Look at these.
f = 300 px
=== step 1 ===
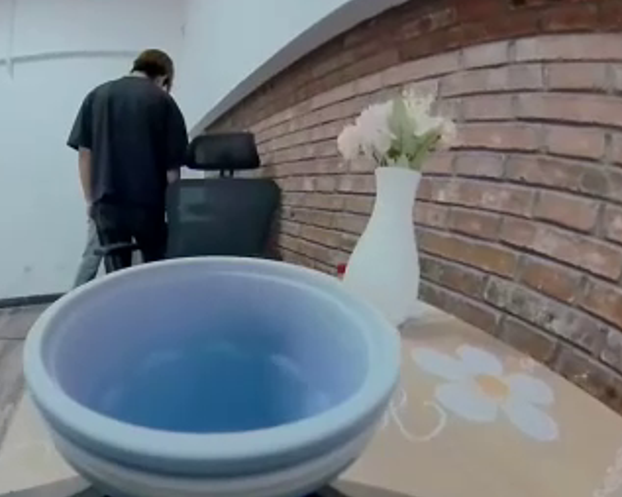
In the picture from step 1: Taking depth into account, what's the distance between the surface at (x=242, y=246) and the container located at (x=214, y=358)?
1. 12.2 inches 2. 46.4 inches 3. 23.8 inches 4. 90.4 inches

2

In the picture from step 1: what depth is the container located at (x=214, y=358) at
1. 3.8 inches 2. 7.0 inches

1

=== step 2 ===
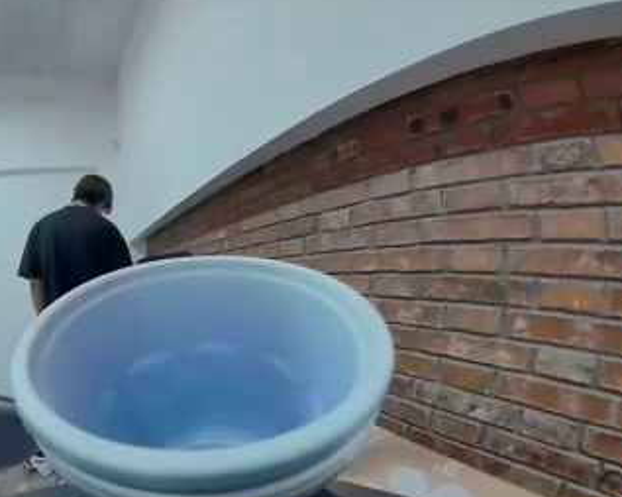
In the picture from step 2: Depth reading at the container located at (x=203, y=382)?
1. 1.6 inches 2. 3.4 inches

2

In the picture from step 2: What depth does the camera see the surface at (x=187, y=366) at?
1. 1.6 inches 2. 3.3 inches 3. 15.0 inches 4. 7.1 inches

2

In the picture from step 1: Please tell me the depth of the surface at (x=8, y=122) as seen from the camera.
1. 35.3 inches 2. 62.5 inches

2

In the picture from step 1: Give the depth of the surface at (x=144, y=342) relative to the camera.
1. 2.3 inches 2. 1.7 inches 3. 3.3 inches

3

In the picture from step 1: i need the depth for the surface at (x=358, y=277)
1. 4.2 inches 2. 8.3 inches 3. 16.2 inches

3

